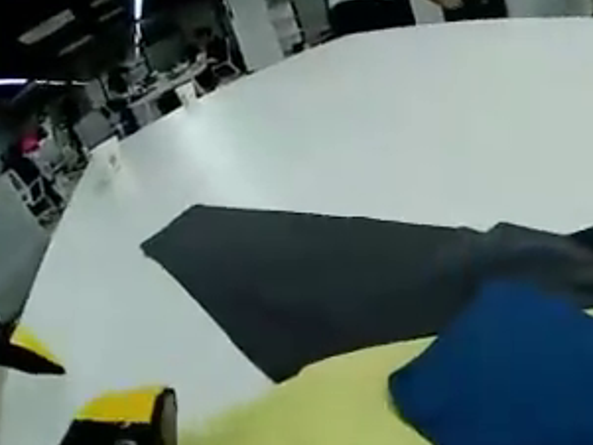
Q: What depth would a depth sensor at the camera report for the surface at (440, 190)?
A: Around 0.305 metres.
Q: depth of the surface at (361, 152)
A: Around 0.425 metres.
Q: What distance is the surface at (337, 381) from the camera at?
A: Around 0.173 metres.
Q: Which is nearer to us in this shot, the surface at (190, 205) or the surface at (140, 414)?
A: The surface at (140, 414).
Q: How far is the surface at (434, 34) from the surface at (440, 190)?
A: Around 0.758 metres.
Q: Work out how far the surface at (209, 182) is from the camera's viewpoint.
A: Around 0.545 metres.
